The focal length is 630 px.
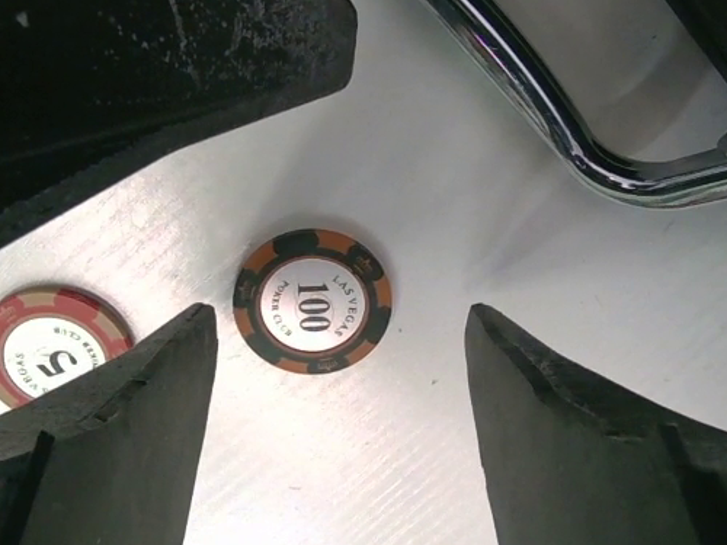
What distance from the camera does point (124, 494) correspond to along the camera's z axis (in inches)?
3.35

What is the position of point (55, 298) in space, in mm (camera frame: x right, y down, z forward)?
(-76, 6, 153)

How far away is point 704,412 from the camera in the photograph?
0.183 meters

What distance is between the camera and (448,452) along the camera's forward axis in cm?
18.3

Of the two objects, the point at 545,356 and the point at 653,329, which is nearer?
the point at 545,356

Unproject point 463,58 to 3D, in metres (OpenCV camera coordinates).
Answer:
(0.022, -0.048, 0.139)

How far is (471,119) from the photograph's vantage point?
5.68 inches

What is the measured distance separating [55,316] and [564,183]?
13.0 cm

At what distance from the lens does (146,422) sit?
94 millimetres

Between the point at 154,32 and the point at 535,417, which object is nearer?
the point at 154,32

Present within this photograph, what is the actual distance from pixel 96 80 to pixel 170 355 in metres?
0.055

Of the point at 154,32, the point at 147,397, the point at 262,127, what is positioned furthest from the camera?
the point at 262,127

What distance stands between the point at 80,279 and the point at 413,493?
0.112 metres

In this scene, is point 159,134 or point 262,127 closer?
point 159,134

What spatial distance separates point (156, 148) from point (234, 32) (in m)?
0.016

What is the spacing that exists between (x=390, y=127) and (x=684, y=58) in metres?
0.068

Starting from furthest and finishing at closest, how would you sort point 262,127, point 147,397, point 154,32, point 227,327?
point 227,327, point 262,127, point 147,397, point 154,32

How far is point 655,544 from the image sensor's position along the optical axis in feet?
0.203

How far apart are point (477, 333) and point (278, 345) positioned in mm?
54

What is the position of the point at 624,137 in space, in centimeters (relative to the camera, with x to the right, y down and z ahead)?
(6.2, -3.2, 14.8)

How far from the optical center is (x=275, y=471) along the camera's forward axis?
182 mm

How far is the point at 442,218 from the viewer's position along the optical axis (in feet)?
0.504

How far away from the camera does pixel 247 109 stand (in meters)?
0.079
